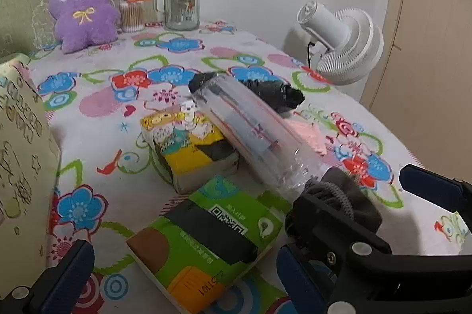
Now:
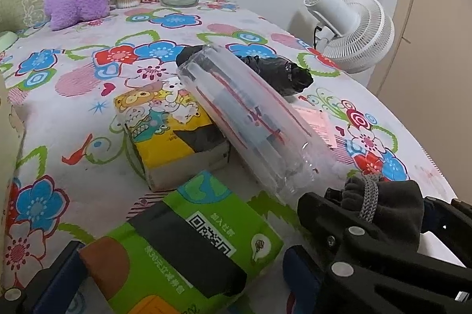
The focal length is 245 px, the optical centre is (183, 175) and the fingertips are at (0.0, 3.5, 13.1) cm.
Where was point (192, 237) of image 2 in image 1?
[214, 222]
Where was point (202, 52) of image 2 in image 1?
[213, 80]
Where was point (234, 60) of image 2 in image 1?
[239, 86]
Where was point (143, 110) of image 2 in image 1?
[168, 128]
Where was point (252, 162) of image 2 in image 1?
[257, 167]
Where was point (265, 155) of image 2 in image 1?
[267, 160]
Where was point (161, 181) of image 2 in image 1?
[186, 185]
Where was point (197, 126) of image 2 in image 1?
[213, 140]
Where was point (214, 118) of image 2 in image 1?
[226, 134]
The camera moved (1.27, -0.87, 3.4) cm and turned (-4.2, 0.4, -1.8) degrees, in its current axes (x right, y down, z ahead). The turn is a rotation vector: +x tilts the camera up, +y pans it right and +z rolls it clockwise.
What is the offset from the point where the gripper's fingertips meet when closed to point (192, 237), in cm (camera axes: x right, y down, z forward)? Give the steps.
Same point in image 1: (214, 222)
Lens distortion: small
Without the rotation = (214, 222) rotated by (4.2, -0.4, 1.8) degrees = (211, 204)
Disparity in y = 204 - 237 = -33 px
Pixels from centre = 204 - 175 = 29 px
Depth = (focal length * move down - pixels from centre * move ahead) / disparity = (245 * (-0.87) - 29 * 3.4) / (-33) = (-213.15 - 98.6) / (-33) = -311.75 / (-33) = 9.4 cm
Right of the camera = (x - centre x) * depth / focal length = (192 - 183) * 9.4 / 245 = 0.3 cm
Down from the camera = (y - centre y) * depth / focal length = (237 - 175) * 9.4 / 245 = 2.4 cm
From the fingertips = (right, down, depth) - fingertips = (0.3, 2.4, 9.4) - (0.0, 3.5, 13.1) = (0.3, -1.1, -3.7) cm
Between the fingers? no
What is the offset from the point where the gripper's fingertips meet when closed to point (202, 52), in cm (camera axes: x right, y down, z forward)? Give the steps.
Same point in image 1: (213, 80)
Lens distortion: significant, but it mostly cancels in the depth
Without the rotation = (213, 80) rotated by (4.2, -0.4, 1.8) degrees = (216, 60)
Disparity in x = 216 - 202 = 14 px
Pixels from centre = 216 - 183 = 33 px
Depth = (focal length * move right - pixels from centre * move ahead) / disparity = (245 * 1.27 - 33 * 3.4) / 14 = (311.15 - 112.2) / 14 = 198.95 / 14 = 14.2 cm
Right of the camera: about 1.2 cm
Down from the camera: about -7.9 cm
From the fingertips = (right, down, depth) - fingertips = (1.2, -7.9, 14.2) - (0.0, 3.5, 13.1) = (1.2, -11.4, 1.1) cm
Between the fingers? no
